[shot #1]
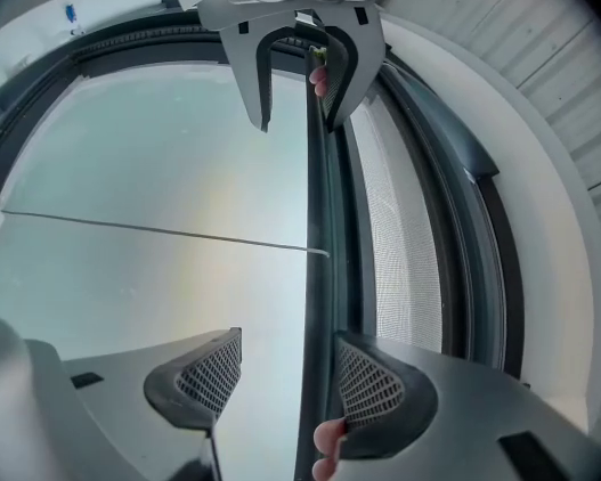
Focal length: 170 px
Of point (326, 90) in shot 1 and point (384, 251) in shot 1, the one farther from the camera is point (384, 251) in shot 1.
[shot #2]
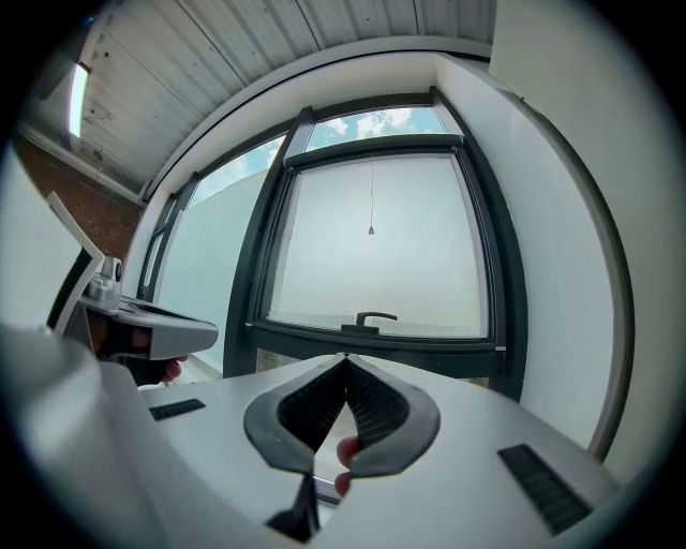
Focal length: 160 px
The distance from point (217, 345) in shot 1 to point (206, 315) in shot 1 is 7.9 centimetres.
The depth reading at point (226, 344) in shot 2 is 50.0 centimetres.
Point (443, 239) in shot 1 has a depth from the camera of 15.2 centimetres.
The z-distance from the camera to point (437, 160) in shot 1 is 16.5 centimetres.
